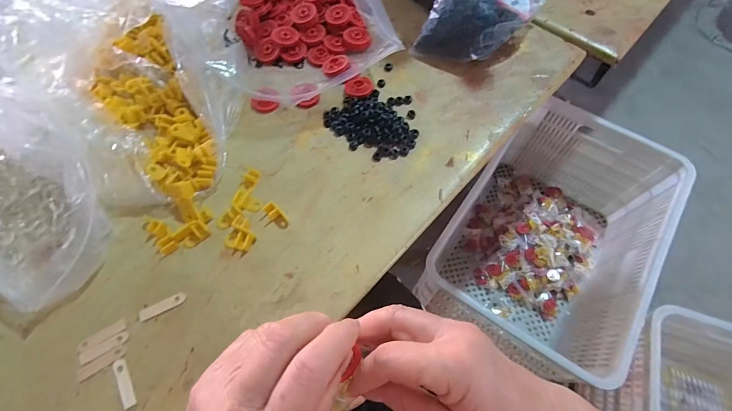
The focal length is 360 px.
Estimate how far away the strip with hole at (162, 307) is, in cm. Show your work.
Edge pixels: (139, 317), (186, 295)
True size ≈ 4.6 cm
Size in pixels = √((186 - 139)² + (317 - 295)²) = 52 px
Depth = focal length · true size / size in pixels = 360 · 4.6 / 52 = 31.8 cm
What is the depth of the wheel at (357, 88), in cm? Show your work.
Edge pixels: (344, 86), (374, 86)
True size ≈ 3.5 cm
Size in pixels = 374 - 344 = 30 px
Depth = focal length · true size / size in pixels = 360 · 3.5 / 30 = 42.0 cm
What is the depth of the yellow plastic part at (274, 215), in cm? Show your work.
Edge pixels: (266, 204), (284, 228)
True size ≈ 3.0 cm
Size in pixels = √((284 - 266)² + (228 - 204)²) = 30 px
Depth = focal length · true size / size in pixels = 360 · 3.0 / 30 = 36.0 cm
